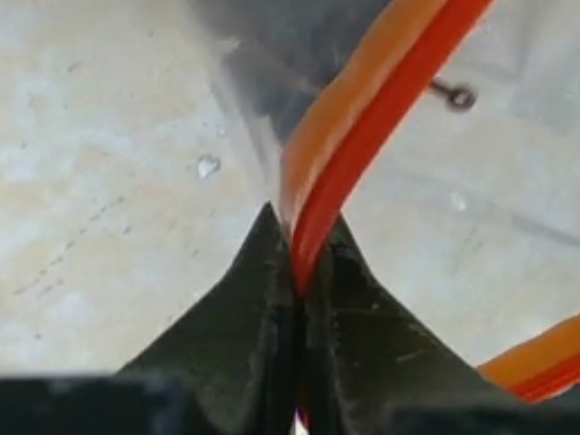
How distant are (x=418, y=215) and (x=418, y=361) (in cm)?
28.9

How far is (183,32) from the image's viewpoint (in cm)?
29.6

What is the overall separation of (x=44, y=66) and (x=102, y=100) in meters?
0.02

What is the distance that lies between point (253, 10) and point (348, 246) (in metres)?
0.20

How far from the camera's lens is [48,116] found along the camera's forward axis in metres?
0.29

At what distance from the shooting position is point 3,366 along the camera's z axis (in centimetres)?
31.7

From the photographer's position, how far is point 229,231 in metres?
0.34

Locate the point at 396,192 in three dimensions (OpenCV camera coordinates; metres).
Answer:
(0.043, -0.011, 0.361)

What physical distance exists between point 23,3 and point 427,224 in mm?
189

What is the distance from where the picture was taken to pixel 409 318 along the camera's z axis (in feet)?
0.32

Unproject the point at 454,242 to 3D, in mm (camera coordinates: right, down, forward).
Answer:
(71, 10, 386)

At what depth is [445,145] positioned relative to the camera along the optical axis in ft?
1.19

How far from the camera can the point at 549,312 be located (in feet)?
1.41

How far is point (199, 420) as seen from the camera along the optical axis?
0.04 metres

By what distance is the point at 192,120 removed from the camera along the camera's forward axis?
31.0 cm

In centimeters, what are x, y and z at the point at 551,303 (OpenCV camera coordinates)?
(12.5, 4.0, 42.7)
